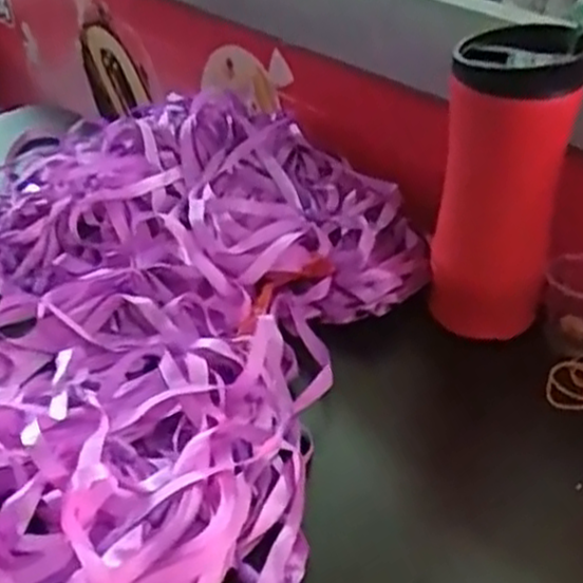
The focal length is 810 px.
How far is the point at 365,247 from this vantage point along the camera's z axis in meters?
0.54

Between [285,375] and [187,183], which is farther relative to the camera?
[187,183]

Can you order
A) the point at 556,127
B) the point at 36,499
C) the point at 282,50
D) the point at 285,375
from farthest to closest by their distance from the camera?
the point at 282,50 → the point at 285,375 → the point at 556,127 → the point at 36,499

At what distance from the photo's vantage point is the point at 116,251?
57.9 cm

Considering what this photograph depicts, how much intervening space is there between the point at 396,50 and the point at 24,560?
3.031ft

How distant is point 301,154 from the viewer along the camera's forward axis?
67.3 cm

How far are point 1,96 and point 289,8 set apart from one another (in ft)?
1.92

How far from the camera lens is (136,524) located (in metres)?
0.39

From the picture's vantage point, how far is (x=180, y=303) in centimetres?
52.3

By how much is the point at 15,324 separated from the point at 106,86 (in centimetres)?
61.1

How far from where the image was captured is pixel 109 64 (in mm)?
1021

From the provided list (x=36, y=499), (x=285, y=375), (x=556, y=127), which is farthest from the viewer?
(x=285, y=375)

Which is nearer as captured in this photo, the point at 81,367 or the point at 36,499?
the point at 36,499

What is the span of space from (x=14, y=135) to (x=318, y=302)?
422mm

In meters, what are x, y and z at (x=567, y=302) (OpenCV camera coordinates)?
(0.183, 0.007, 0.536)

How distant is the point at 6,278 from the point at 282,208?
207mm

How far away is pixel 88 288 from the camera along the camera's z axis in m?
0.55

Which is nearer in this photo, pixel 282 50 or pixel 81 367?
pixel 81 367

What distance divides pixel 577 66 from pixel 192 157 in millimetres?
306

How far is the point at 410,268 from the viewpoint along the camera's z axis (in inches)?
22.03

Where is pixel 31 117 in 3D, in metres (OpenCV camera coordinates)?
(-0.261, -0.174, 0.811)

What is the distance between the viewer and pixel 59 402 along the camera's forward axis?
1.512 ft

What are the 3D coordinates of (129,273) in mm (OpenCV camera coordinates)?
(-109, -12, 546)
